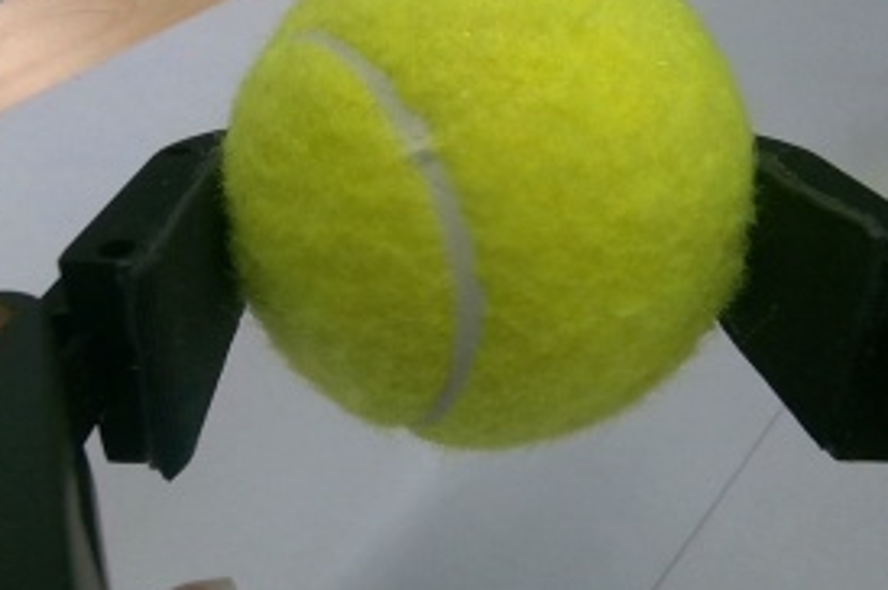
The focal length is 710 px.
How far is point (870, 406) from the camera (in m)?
0.082
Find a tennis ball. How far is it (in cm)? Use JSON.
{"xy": [490, 150], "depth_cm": 7.6}
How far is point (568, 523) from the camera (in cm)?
21.0
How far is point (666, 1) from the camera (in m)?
0.086
